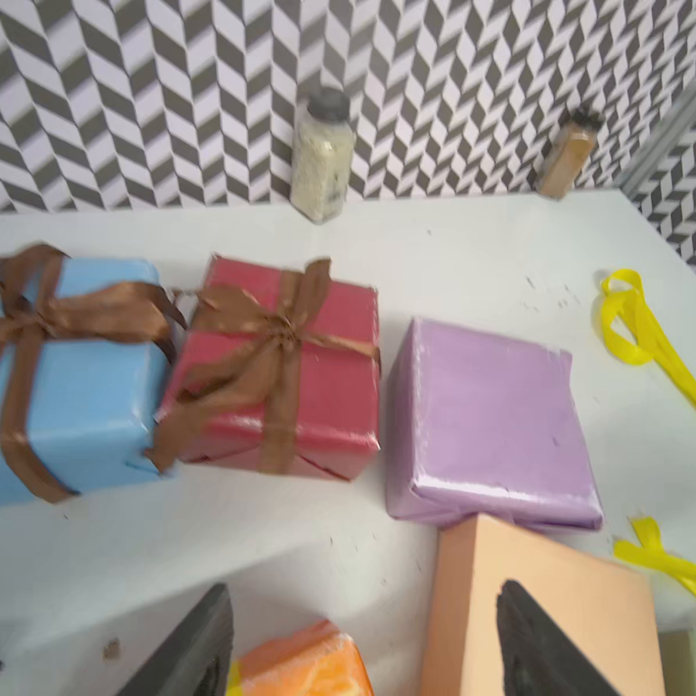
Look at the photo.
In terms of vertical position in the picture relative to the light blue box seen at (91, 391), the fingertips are further down.
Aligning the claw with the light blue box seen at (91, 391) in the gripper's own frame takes 144 millimetres left and 27 millimetres down.
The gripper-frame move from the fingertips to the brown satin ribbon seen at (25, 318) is 191 millimetres left, 5 millimetres up and 161 millimetres forward.
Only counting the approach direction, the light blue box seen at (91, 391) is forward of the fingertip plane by 134 millimetres.
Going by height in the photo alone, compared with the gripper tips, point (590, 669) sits lower.
